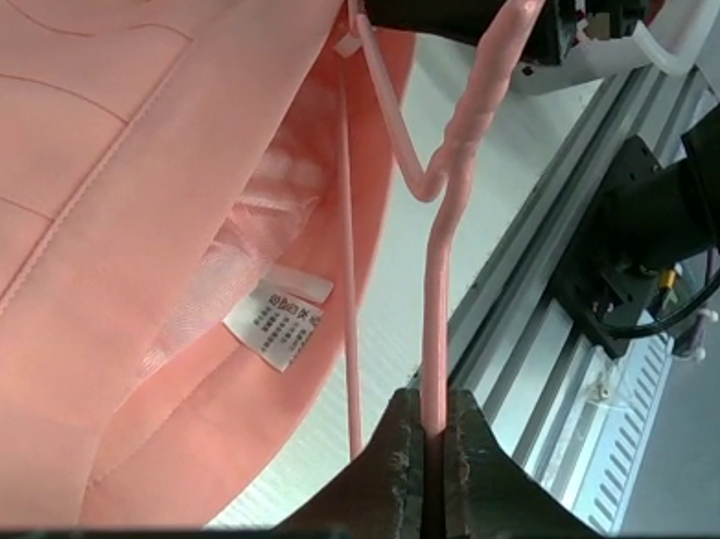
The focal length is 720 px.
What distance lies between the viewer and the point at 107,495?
229 millimetres

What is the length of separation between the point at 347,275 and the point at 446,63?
203 mm

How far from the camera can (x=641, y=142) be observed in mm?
560

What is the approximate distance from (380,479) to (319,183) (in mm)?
236

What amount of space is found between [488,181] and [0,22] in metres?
0.26

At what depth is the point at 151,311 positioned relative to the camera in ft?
0.76

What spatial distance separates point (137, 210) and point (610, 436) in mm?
310

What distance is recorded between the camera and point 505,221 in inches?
17.15

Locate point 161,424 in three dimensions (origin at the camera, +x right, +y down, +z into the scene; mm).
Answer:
(-67, 53, 250)

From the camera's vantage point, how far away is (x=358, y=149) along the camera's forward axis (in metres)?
0.32

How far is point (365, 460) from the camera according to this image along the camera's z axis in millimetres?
103

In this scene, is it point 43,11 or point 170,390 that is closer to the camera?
point 170,390

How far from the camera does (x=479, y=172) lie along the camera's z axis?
0.43m

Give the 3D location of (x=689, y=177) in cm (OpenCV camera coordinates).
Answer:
(20.3, -5.7, 42.8)

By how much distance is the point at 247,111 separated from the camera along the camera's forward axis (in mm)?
259

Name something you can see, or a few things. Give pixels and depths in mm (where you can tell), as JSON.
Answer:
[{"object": "hanger", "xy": [439, 273]}, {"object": "skirt", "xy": [34, 190], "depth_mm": 227}]

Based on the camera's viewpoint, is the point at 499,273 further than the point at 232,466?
Yes
